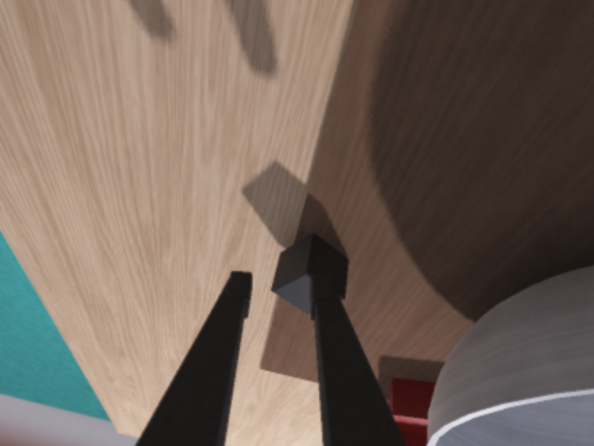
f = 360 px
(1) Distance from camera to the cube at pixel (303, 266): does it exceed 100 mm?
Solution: Yes.
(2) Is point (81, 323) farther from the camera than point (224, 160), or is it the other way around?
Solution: Point (81, 323).
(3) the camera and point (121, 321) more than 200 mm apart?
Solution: Yes.
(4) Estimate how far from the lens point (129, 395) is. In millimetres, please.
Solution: 472 mm.
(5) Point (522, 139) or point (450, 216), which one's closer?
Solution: Point (522, 139).
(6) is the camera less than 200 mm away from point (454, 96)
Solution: Yes.
